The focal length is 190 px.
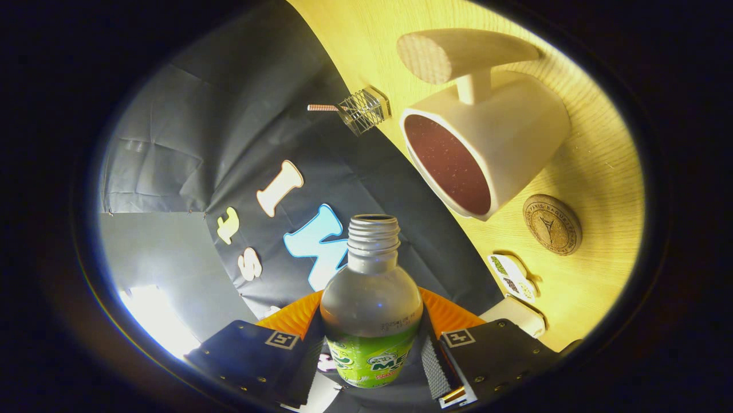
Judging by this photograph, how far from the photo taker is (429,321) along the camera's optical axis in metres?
0.09

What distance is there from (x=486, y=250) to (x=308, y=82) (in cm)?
100.9

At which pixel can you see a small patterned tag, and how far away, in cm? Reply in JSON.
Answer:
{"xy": [511, 277], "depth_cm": 27.8}

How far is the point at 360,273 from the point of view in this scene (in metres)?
0.10

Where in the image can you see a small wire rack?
(361,110)

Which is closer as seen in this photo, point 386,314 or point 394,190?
point 386,314

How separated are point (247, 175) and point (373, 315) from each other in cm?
109.6

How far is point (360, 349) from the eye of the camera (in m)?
0.09

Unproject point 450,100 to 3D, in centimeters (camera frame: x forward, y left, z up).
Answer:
(6.0, -3.3, 5.4)

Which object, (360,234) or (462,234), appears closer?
(360,234)

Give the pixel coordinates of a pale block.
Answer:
[519,315]

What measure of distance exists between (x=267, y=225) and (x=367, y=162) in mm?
578

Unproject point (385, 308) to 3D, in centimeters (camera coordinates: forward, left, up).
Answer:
(8.8, -0.8, -5.8)

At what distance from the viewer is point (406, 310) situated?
9.2cm

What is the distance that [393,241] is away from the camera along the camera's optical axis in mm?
100

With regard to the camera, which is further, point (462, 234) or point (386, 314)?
point (462, 234)

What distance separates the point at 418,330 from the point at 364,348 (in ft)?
0.12

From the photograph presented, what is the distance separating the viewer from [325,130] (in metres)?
0.75

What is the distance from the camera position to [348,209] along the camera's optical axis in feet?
2.28

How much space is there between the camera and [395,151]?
2.170ft
